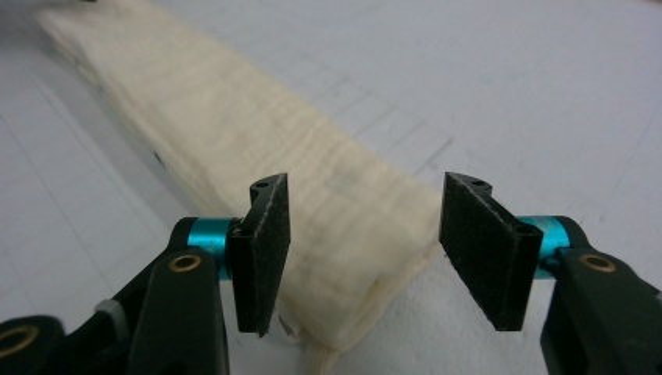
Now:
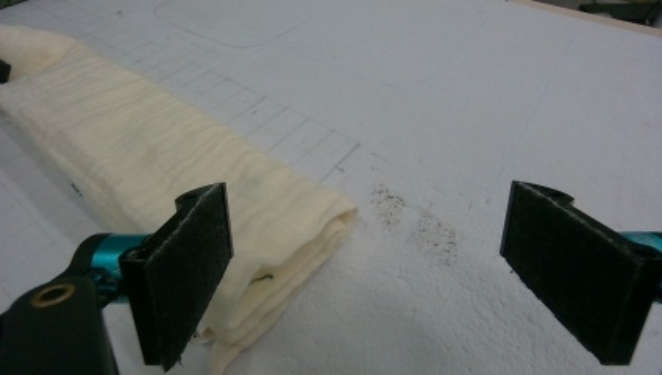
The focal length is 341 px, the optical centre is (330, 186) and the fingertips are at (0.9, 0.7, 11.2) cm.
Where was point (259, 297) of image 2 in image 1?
[366, 306]
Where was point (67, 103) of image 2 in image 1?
[157, 72]
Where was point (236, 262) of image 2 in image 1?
[349, 270]
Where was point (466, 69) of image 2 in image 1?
[567, 66]
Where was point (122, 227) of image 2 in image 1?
[212, 210]
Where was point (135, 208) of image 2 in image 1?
[230, 194]
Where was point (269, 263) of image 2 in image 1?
[385, 273]
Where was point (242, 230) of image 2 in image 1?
[348, 233]
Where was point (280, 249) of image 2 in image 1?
[393, 258]
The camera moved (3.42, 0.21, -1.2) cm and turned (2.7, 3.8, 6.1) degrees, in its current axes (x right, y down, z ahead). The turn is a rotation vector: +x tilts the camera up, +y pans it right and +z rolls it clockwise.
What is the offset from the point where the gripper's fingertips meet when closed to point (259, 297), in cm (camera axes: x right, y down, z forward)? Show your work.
Match in image 1: (366, 306)
Lens distortion: small
With the camera's turn undone = (366, 306) rotated by (-2.7, -3.8, -6.1) degrees = (357, 320)
Shift in x = 357 - 259 = 98 px
Pixels from centre = 357 - 330 = 27 px
Depth = (focal length · move right - pixels from centre · move ahead) / shift = (341 · 3.42 - 27 · (-1.2)) / 98 = (1166.22 - (-32.4)) / 98 = 1198.62 / 98 = 12.2 cm
Right of the camera = (x - centre x) · depth / focal length = (259 - 330) · 12.2 / 341 = -2.5 cm
Down from the camera = (y - centre y) · depth / focal length = (297 - 186) · 12.2 / 341 = 4.0 cm
Offset = (right, down, depth) - fingertips = (-2.5, 4.0, 12.2) - (0.9, 0.7, 11.2) = (-3.4, 3.3, 1.0) cm
Between the fingers? no
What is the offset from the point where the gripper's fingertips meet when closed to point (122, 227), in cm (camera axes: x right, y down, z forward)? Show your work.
Match in image 1: (212, 210)
Lens distortion: small
With the camera's turn undone = (212, 210) rotated by (-2.7, -3.8, -6.1) degrees = (190, 241)
Shift in x = 190 - 122 = 68 px
Pixels from centre = 190 - 330 = -140 px
Depth = (focal length · move right - pixels from centre · move ahead) / shift = (341 · 3.42 - (-140) · (-1.2)) / 68 = (1166.22 - 168) / 68 = 998.22 / 68 = 14.7 cm
Right of the camera = (x - centre x) · depth / focal length = (122 - 330) · 14.7 / 341 = -9.0 cm
Down from the camera = (y - centre y) · depth / focal length = (227 - 186) · 14.7 / 341 = 1.8 cm
Offset = (right, down, depth) - fingertips = (-9.0, 1.8, 14.7) - (0.9, 0.7, 11.2) = (-9.9, 1.1, 3.5) cm
Between the fingers? no
